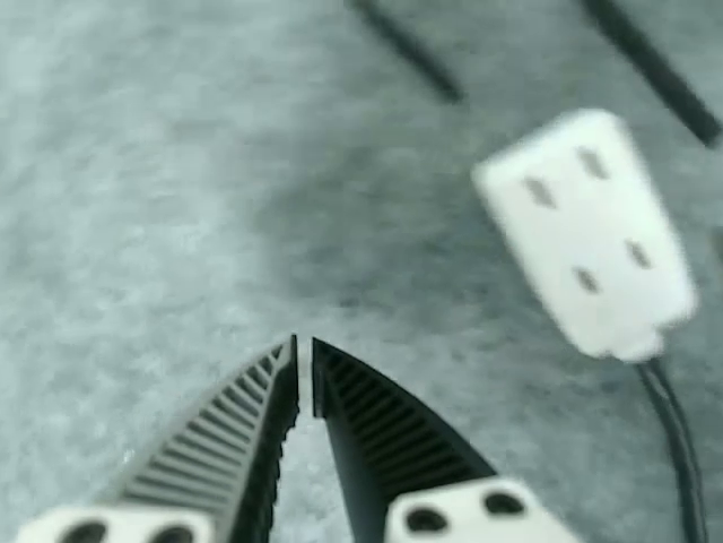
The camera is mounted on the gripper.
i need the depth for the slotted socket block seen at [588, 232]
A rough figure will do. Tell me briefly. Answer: Around 0.11 metres.
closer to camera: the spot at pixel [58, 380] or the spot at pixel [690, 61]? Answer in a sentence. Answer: The spot at pixel [690, 61] is nearer.
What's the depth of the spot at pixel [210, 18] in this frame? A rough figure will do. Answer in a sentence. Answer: The depth is 0.13 metres.
